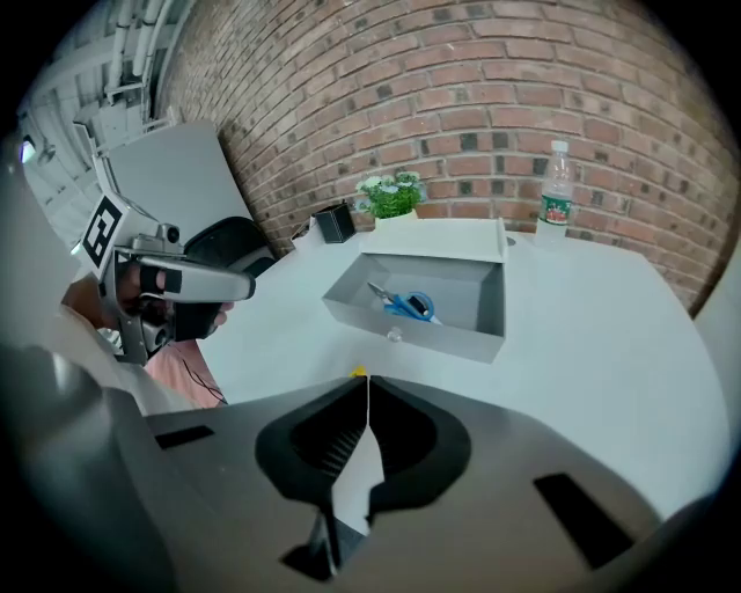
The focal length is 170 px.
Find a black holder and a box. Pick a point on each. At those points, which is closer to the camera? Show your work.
Black holder: at (332, 219), depth: about 53.0 cm
Box: at (464, 288), depth: about 26.1 cm
Compare the depths: 26.1 < 53.0
Answer: box
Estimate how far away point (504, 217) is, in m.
0.387
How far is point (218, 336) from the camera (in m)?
0.353
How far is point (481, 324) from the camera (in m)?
0.208
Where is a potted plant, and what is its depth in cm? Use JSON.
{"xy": [395, 196], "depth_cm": 39.8}
